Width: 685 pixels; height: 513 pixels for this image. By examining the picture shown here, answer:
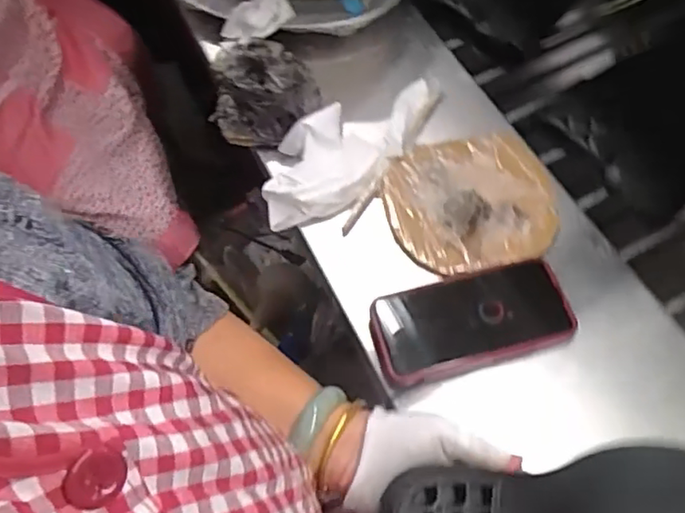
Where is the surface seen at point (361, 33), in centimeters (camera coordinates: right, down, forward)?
(2.2, -26.4, 71.9)

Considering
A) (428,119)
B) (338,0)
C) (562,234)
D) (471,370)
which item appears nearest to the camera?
(471,370)

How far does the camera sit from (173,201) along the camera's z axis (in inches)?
39.87

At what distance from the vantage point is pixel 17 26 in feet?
3.047

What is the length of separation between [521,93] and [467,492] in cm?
50.1

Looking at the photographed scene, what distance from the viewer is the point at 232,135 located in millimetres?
632

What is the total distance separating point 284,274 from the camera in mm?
1046

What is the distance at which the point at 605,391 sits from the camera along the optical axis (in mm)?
489

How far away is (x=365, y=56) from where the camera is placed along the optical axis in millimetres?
725

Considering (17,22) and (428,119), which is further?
(17,22)

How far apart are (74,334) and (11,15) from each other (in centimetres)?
89.1

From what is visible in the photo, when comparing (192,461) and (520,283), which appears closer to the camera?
(192,461)

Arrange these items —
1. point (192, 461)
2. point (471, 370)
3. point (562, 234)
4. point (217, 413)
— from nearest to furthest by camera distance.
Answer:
point (192, 461) → point (217, 413) → point (471, 370) → point (562, 234)

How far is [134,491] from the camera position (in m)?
0.246

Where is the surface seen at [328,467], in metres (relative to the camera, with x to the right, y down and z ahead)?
(-0.010, 0.144, 0.415)

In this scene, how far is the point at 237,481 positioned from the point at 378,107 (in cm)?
56.6

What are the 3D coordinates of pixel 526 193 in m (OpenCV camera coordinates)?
(0.173, -0.059, 0.568)

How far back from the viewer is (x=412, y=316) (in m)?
0.519

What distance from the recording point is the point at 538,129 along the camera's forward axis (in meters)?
0.634

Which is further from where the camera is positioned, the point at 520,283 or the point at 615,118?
the point at 615,118

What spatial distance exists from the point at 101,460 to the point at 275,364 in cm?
22.2

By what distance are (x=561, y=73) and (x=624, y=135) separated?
0.101m

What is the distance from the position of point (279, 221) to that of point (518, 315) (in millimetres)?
238
